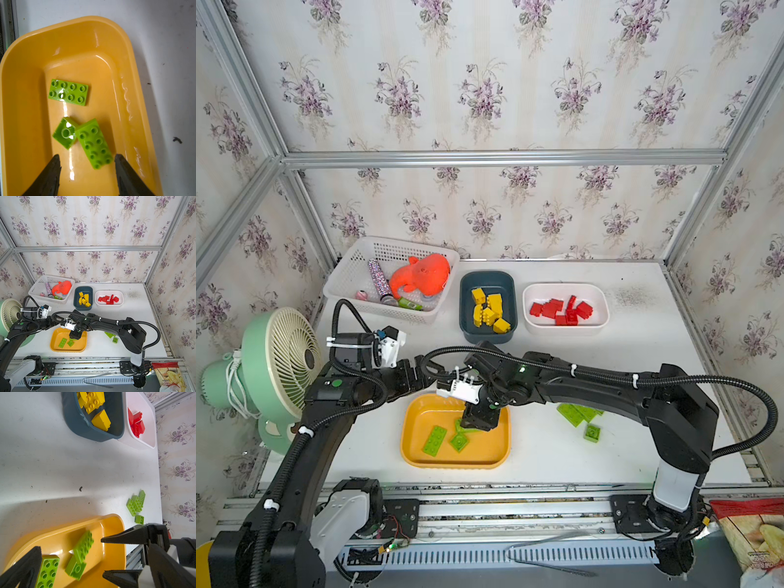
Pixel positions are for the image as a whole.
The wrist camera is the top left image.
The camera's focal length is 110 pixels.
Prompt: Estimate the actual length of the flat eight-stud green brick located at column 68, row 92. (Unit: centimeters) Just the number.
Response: 6.3

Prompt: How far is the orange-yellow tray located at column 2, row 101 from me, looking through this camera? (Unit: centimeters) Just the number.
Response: 13.2

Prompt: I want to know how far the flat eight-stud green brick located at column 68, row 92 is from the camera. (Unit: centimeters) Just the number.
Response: 17.7

